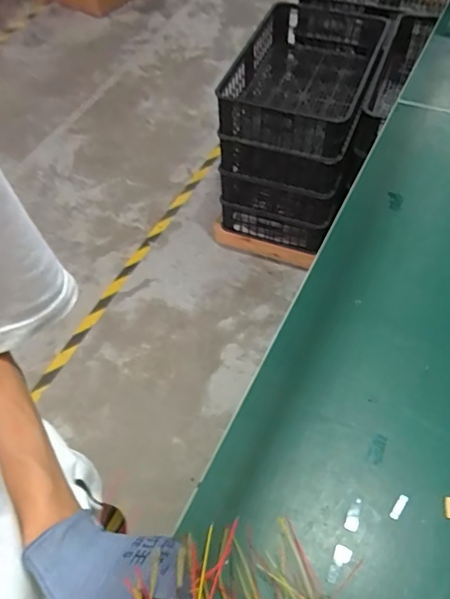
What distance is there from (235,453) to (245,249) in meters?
1.329

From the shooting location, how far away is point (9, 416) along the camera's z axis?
370 millimetres

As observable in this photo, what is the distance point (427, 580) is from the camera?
0.593m

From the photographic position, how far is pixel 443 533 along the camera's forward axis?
62.8 centimetres

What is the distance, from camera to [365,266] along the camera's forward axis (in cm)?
97.4

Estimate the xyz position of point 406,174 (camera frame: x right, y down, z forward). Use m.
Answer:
(0.410, -0.273, 1.129)

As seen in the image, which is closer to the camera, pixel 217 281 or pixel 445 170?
pixel 445 170

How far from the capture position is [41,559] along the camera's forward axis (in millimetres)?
311

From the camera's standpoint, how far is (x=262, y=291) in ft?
6.196

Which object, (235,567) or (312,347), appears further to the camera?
(312,347)

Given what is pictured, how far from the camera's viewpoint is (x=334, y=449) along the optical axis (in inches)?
27.77

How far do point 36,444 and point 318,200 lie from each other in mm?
1412

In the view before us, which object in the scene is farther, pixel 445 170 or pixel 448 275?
pixel 445 170

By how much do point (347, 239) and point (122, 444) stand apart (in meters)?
0.977

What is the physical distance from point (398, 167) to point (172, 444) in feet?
3.348

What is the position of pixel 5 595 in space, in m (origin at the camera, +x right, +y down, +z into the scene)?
(-0.163, 0.221, 0.333)

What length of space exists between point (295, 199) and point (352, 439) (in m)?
1.092

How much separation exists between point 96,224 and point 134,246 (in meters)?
0.256

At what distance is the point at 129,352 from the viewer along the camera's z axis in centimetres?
174.4

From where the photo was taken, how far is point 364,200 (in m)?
1.113

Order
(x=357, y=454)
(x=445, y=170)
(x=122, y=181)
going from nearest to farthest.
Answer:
(x=357, y=454) → (x=445, y=170) → (x=122, y=181)

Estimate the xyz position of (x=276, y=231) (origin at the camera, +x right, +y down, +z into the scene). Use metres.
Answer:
(0.194, -0.239, 1.842)

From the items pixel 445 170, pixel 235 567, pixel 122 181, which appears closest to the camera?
pixel 235 567
